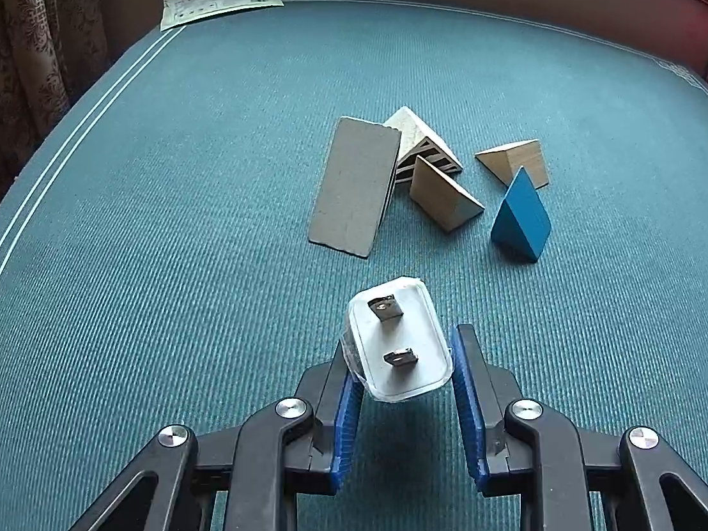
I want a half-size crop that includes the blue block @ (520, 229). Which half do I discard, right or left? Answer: Left.
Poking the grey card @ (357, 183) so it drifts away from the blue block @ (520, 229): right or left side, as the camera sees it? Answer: Right.
